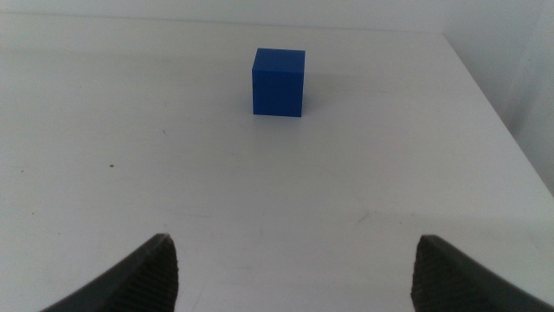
Q: If the gripper moves 7.6 inches in the direction it points, is it still short of the blue cube at <279, 81>, or not? (yes/no)
A: yes
Q: teleop check: sideways distance from claw to the blue cube at <279, 81>?
A: Roughly 0.2 inches to the left for the blue cube at <279, 81>.
Q: on the wrist cam picture how far up or down is the blue cube at <279, 81> from where the fingers aim
A: Nudge it 0.2 inches up.
